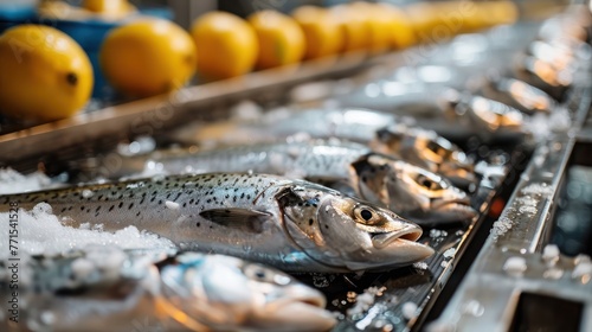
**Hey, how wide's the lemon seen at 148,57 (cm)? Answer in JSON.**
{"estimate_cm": 6}

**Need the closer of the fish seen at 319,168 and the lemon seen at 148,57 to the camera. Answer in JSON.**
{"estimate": "fish"}

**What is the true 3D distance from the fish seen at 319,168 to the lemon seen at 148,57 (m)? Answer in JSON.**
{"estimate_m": 0.23}

